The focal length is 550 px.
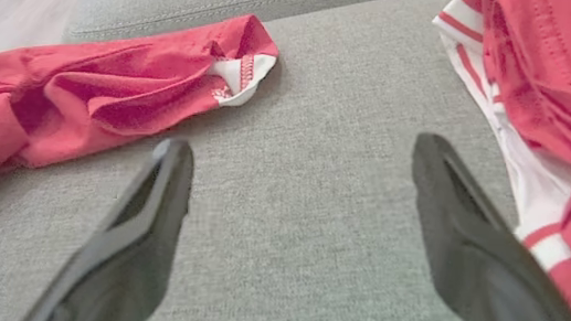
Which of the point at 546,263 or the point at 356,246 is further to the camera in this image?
the point at 356,246

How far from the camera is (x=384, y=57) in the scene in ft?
0.906

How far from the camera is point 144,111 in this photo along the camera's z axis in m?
0.249

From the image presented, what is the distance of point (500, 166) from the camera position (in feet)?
0.642

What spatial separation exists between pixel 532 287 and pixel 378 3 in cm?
30.7

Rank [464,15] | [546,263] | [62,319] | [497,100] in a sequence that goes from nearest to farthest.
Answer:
[62,319]
[546,263]
[497,100]
[464,15]

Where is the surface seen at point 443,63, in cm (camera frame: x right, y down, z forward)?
(7.7, -4.8, 26.1)

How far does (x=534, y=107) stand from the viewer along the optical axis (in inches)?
7.33

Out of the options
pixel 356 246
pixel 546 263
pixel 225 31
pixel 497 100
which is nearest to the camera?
pixel 546 263

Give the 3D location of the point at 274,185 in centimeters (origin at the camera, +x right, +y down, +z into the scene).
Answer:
(-0.4, 1.0, 21.2)

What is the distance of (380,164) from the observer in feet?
0.687

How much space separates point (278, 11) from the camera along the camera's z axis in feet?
1.646

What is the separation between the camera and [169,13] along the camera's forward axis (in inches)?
20.32

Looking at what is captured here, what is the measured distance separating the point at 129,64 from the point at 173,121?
1.81 inches

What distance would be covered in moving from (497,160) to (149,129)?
0.146 m

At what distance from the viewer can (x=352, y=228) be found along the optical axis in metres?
0.188

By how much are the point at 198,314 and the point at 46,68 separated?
154 millimetres

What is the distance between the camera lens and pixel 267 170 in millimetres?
219

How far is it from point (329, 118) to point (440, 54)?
0.239ft

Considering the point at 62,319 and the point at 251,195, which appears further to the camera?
the point at 251,195

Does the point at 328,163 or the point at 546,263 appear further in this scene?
the point at 328,163

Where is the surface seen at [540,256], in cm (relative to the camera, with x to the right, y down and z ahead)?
(7.0, 2.6, 15.0)

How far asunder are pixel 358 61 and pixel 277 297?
0.486ft
